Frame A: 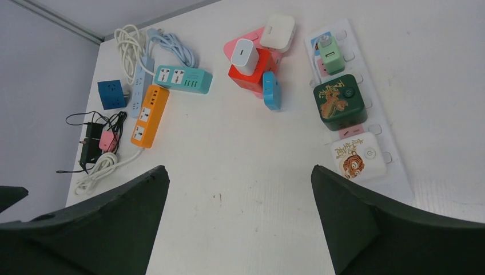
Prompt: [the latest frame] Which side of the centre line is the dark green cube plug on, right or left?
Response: Right

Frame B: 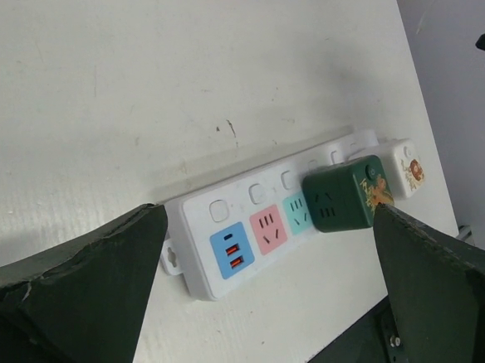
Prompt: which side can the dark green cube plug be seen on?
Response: Right

